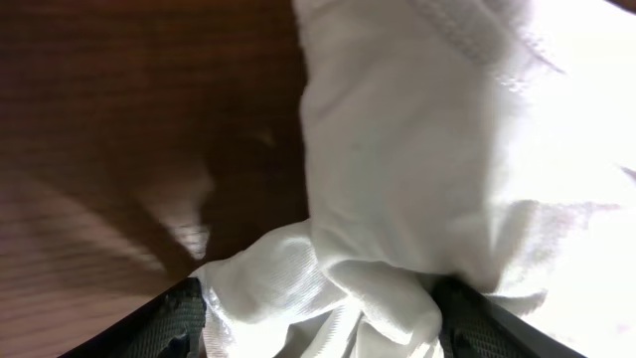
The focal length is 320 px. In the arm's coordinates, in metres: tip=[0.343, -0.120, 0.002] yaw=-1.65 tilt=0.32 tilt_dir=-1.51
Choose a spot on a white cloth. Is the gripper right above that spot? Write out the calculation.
White cloth: at (469, 110)
Spot straight below the gripper: (317, 293)
Gap right in the image ≈ 0.041 m
Gap up in the image ≈ 0.051 m
Image right, in the arm's axes = (cos(yaw), sin(yaw)) = (cos(-1.65), sin(-1.65)) = (-0.079, -0.997)
Image up, in the arm's axes = (-sin(yaw), cos(yaw)) = (0.997, -0.079)
Move = gap right · image right + gap up · image up = 0.041 · (-0.079, -0.997) + 0.051 · (0.997, -0.079) = (0.048, -0.045) m
Goal = tip + move = (0.343, -0.120) + (0.048, -0.045) = (0.391, -0.165) m
Length of the move = √(0.048² + (-0.045)²) = 0.066 m
Lined up (within 0.02 m)? 0.066 ≥ 0.02, so no
